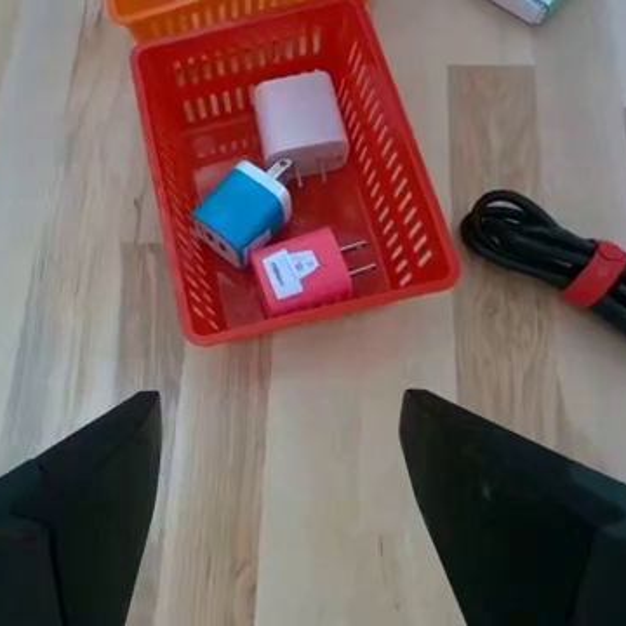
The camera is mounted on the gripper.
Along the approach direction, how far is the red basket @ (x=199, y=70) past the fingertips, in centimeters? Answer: 21.9 cm
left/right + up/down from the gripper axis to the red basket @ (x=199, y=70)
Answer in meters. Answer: 0.030 m to the left, 0.077 m up
